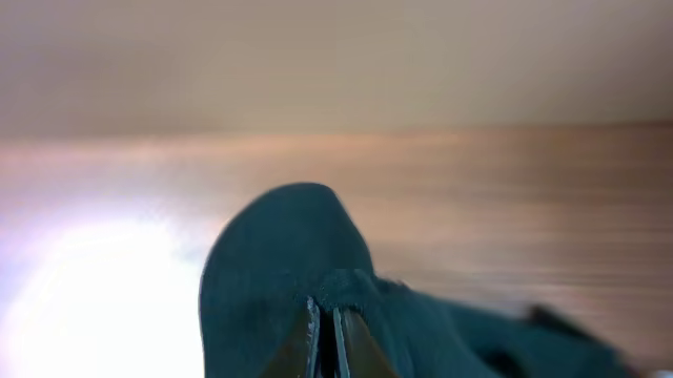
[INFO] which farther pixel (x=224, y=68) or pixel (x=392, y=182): pixel (x=392, y=182)
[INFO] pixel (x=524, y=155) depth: 54 centimeters
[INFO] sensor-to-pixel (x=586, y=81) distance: 46 centimeters
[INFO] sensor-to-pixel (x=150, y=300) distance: 46 centimeters
